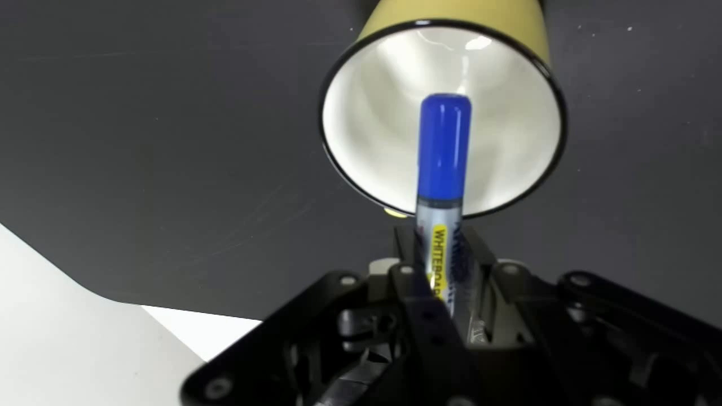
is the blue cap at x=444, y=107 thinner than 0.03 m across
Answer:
yes
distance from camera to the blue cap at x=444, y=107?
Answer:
It's about 0.137 m away.
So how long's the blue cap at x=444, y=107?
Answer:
Best guess, 0.037 m.
